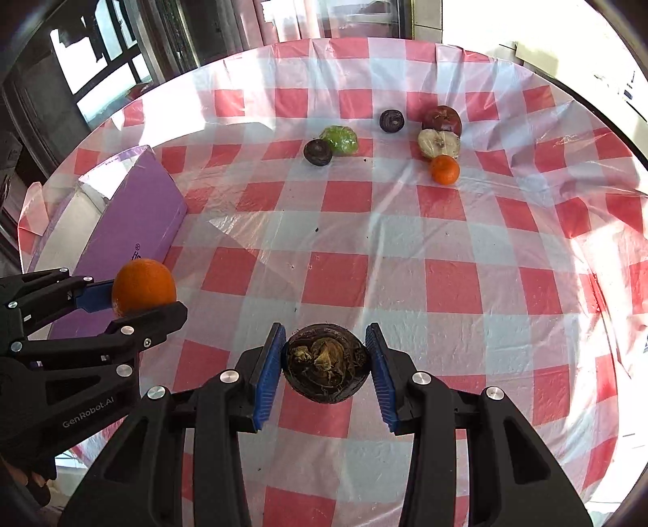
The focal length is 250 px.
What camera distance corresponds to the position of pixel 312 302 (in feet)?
0.73

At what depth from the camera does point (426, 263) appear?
0.23 meters

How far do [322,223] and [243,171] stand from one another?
6.90 inches

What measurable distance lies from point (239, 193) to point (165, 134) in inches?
10.24

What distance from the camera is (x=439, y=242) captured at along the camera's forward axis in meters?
0.24

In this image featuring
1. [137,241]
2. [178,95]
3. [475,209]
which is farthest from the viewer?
[178,95]

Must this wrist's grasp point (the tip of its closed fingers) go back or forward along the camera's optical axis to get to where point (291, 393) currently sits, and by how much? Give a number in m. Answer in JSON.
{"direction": "forward", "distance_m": 0.054}

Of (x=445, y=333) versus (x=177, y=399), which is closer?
(x=177, y=399)

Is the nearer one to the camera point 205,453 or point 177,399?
point 205,453

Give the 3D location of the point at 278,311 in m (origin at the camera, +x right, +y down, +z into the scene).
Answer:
(-0.042, 0.039, 0.222)

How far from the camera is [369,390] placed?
0.18 metres

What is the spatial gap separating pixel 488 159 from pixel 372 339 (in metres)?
0.38

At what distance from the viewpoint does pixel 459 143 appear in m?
0.28

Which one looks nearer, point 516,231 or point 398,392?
point 398,392

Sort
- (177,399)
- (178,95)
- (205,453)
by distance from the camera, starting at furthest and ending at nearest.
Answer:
(178,95)
(177,399)
(205,453)

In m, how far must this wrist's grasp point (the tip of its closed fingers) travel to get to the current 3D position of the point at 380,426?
0.10

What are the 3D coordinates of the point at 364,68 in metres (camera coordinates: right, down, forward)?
(0.061, -0.312, 0.293)

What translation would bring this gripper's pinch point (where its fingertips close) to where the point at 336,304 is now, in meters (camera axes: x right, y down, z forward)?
(0.009, -0.005, 0.090)

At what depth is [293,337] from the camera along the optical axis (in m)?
0.11

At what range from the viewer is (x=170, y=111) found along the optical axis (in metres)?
0.33

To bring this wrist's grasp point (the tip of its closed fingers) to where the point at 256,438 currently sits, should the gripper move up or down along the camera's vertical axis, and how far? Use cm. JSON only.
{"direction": "down", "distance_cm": 10.2}

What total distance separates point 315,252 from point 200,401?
200mm

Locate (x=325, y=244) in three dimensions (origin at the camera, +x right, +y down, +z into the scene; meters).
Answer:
(0.000, -0.025, 0.255)

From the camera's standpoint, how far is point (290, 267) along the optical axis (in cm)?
24.5

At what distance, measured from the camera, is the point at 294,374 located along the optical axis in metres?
0.10

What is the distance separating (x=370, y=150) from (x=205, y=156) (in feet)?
0.96

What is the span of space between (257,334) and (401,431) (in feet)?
0.57
